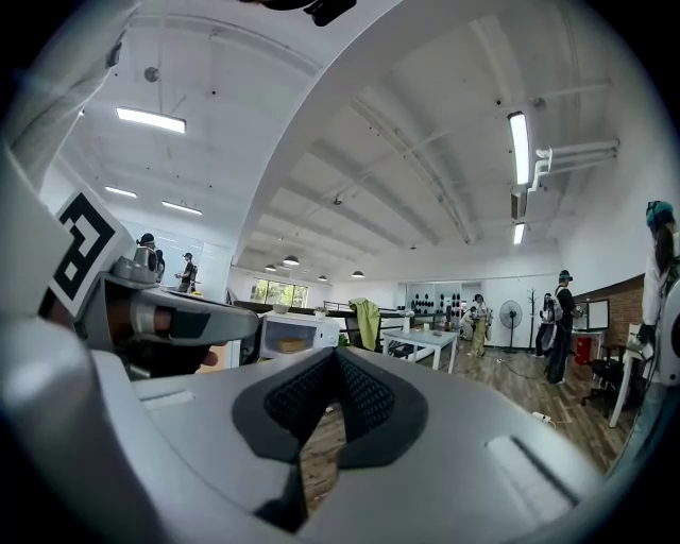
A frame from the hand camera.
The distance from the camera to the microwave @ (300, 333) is 1.02 m.
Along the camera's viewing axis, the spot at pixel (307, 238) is 6.37 m out.
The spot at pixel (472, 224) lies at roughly 3.65 m from the camera.
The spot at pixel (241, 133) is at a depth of 2.11 m.
